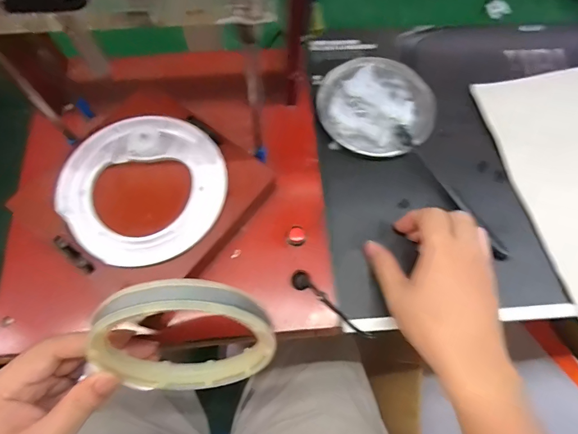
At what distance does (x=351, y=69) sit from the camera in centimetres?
45.2

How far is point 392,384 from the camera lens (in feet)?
2.49

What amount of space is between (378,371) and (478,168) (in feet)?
1.74

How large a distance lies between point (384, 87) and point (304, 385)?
397 millimetres

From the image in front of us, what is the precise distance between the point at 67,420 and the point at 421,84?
0.46 meters

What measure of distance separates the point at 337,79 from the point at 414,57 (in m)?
0.10

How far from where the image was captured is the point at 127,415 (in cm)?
46.4

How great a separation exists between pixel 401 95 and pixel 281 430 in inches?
17.78

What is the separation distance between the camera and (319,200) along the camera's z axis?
0.35 metres

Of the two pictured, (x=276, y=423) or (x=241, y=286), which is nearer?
(x=241, y=286)

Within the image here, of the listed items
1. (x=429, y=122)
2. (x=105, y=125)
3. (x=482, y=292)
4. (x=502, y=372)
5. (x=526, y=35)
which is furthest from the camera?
(x=526, y=35)

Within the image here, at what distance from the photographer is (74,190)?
31.2 centimetres

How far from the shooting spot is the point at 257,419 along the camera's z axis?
0.51 meters

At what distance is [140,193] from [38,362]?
0.14 m

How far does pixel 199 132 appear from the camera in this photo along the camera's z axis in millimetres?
340

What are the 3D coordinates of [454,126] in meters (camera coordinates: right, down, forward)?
(0.187, -0.103, 0.429)

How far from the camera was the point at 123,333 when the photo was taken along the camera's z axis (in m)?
0.28

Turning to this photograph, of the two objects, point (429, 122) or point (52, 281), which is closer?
point (52, 281)

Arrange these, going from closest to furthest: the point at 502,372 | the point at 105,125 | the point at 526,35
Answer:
the point at 502,372
the point at 105,125
the point at 526,35

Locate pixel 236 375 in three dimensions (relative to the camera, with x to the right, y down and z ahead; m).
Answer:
(-0.041, 0.125, 0.299)

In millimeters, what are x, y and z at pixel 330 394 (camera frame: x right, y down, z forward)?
(54, 234, 500)

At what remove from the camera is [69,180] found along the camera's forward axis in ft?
1.03
